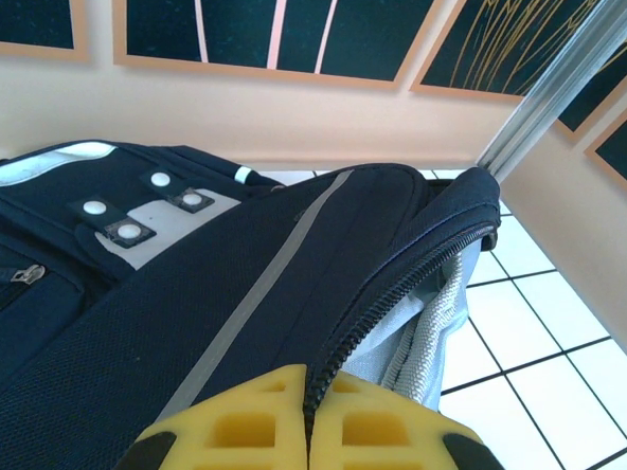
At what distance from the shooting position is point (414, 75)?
0.527 metres

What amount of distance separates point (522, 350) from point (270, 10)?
435mm

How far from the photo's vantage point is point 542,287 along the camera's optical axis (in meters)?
0.535

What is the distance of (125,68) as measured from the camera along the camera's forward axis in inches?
15.22

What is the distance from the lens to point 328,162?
57.7 centimetres

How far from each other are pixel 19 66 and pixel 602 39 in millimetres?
681

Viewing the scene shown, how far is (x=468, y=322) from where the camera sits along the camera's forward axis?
1.494 ft

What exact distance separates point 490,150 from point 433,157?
0.372ft

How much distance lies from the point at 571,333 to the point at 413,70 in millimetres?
368

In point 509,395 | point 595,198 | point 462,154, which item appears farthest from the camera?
point 462,154

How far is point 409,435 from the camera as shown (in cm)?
6.6

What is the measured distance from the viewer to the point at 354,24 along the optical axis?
44.1 centimetres

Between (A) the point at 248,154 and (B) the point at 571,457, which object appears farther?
(A) the point at 248,154

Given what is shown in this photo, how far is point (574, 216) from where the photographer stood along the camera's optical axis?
2.038 ft

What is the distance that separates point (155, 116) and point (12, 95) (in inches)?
4.95

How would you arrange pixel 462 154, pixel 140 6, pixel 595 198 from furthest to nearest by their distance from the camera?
1. pixel 462 154
2. pixel 595 198
3. pixel 140 6

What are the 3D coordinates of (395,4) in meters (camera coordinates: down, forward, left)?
(-0.243, 0.440, -0.086)

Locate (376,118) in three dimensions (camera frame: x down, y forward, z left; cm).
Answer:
(-15.6, 55.9, -8.4)

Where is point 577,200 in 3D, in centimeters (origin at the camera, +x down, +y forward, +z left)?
(-5.1, 61.8, -38.7)

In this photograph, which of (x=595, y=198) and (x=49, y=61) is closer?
(x=49, y=61)

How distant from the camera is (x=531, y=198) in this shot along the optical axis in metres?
0.681

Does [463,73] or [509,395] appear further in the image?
[463,73]

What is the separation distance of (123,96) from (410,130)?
382 millimetres
